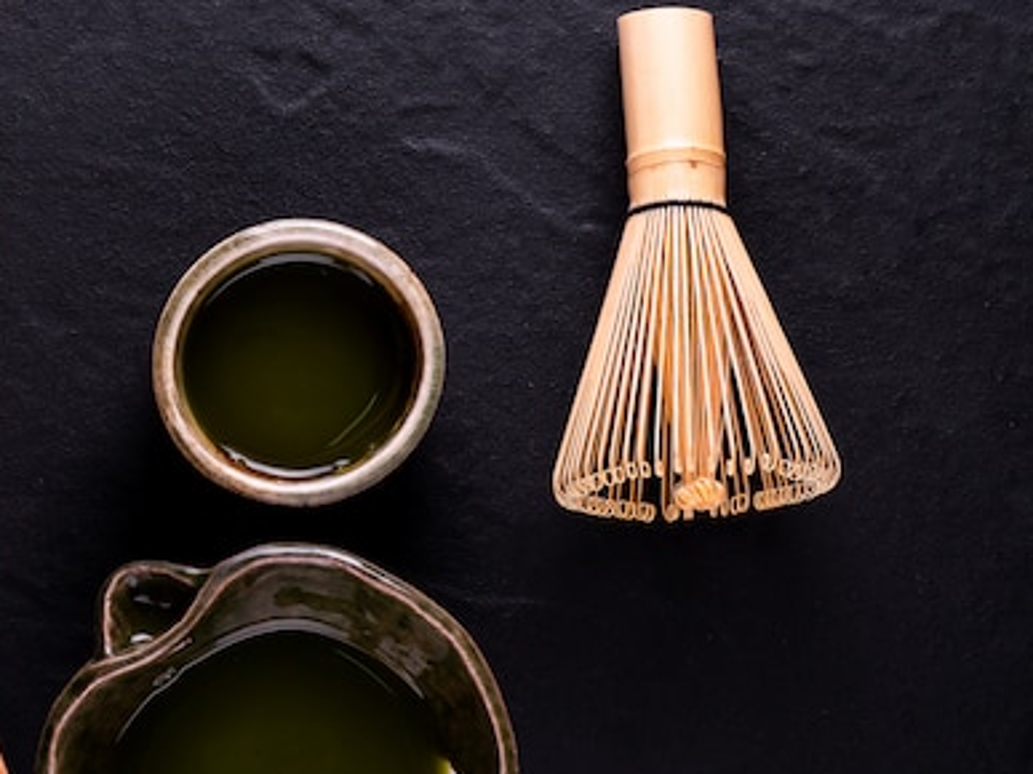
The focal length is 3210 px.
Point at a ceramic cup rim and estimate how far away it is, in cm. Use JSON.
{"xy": [260, 252], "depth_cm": 69.1}
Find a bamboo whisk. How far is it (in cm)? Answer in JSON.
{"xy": [687, 318], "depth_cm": 70.8}
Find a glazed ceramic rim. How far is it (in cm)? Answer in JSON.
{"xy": [164, 655], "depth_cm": 68.2}
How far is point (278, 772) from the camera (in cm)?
70.6
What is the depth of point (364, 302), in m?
0.699
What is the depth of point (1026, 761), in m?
0.742
